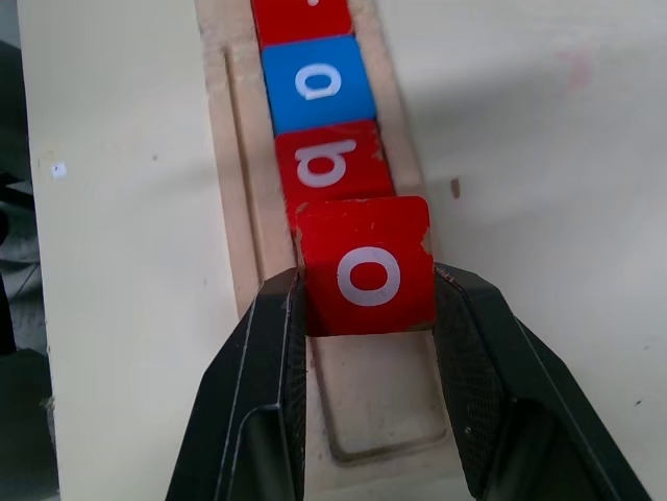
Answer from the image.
Query: Let me know whether the blue block exceeds 70 millimeters in width.
Result: No
Query: Quick one: depth of the blue block, in mm?
Result: 131
